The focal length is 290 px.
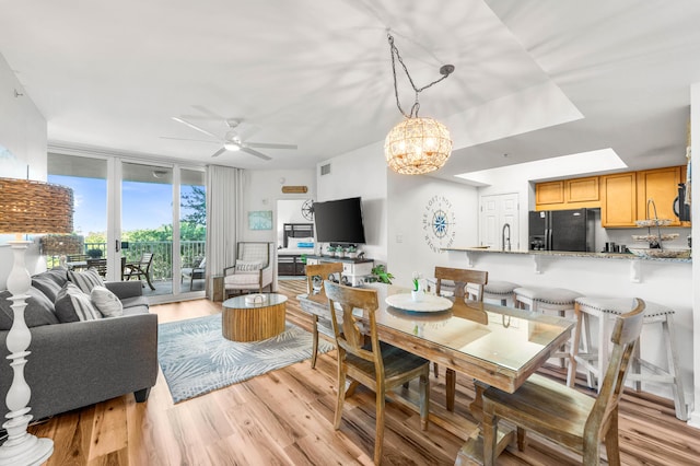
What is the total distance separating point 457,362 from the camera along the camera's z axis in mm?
1294

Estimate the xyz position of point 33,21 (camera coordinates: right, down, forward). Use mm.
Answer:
(-2064, -1380, 1900)

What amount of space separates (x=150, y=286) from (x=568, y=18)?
6.48 metres

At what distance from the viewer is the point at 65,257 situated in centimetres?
428

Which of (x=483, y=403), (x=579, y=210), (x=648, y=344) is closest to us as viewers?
(x=483, y=403)

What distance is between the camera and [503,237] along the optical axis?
19.0ft

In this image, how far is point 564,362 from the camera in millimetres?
2697

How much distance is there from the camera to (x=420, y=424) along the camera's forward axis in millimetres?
1929

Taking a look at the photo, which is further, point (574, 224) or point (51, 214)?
point (574, 224)

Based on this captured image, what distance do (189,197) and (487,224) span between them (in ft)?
19.6

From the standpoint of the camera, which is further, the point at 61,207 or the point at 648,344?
the point at 648,344

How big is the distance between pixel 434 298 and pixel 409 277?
2578 mm

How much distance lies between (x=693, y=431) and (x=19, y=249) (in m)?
4.19

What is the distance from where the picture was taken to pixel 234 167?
593 cm

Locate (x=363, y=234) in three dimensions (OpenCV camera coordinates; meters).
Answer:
(0.21, 0.03, 4.47)

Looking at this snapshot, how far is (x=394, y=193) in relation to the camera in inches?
173

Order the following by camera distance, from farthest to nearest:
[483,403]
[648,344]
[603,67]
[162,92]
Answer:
[162,92], [648,344], [603,67], [483,403]

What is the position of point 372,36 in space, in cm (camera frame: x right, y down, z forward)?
(16, -137, 204)

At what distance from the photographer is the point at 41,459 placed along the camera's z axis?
5.09ft

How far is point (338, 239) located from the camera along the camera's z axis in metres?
4.93

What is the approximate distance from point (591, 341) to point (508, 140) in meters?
2.06

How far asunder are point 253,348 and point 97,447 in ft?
4.92

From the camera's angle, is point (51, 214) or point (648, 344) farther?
point (648, 344)
